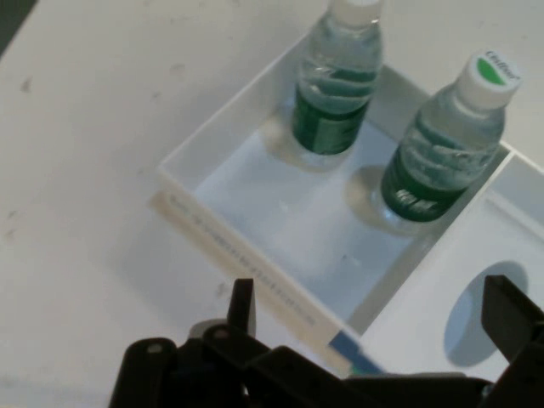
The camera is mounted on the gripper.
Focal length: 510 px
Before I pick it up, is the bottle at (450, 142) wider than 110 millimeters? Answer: No
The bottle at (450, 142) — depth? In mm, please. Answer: ~335 millimeters
